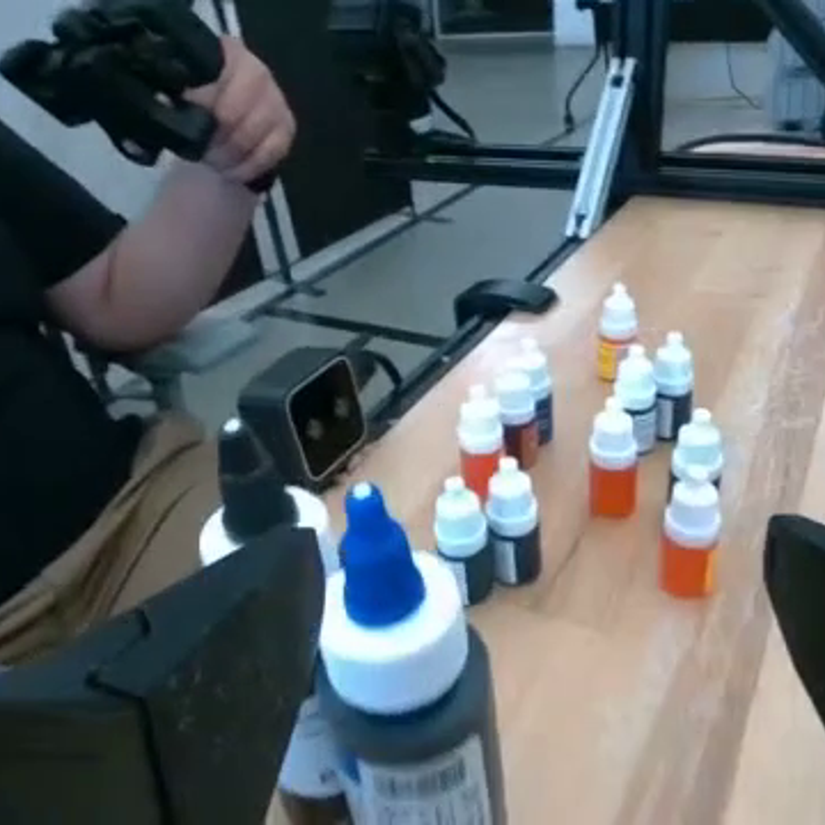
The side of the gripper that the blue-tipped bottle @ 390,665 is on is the left.
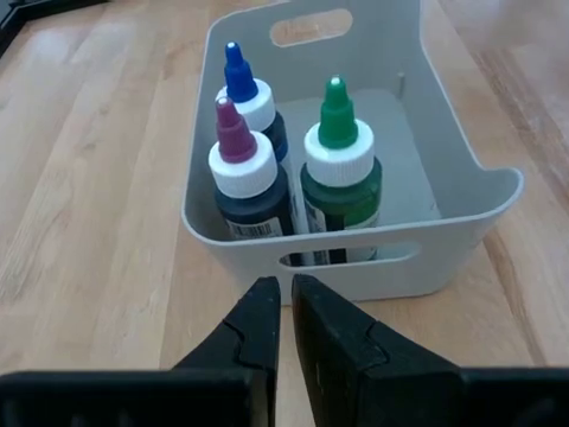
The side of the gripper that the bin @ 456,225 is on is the right.
